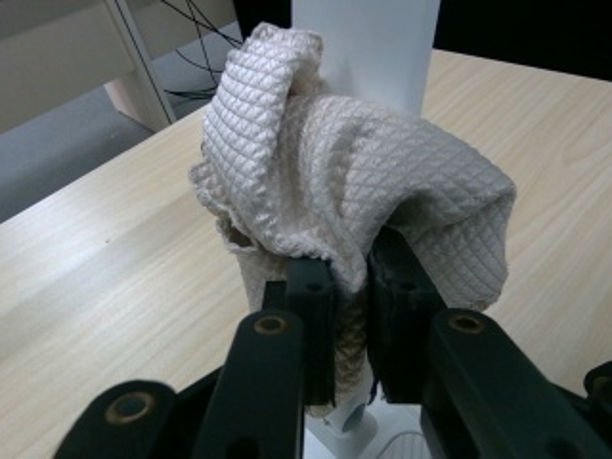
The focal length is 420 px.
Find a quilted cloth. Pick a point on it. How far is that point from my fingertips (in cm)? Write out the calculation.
Where the fingertips would meet: at (344, 257), depth ≈ 11.4 cm
Quilted cloth: at (326, 167), depth ≈ 9.0 cm
Forward = object depth - fingertip depth = 9.0 - 11.4 = -2.4 cm
Right of the fingertips ≈ -0.6 cm
Down from the fingertips ≈ -2.1 cm
Total distance = √(forward² + right² + down²) = √((-2.4)² + (-0.6)² + (-2.1)²) = 3.2 cm
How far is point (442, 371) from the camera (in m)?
0.063
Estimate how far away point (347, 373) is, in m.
0.095
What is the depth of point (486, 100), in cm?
37.8
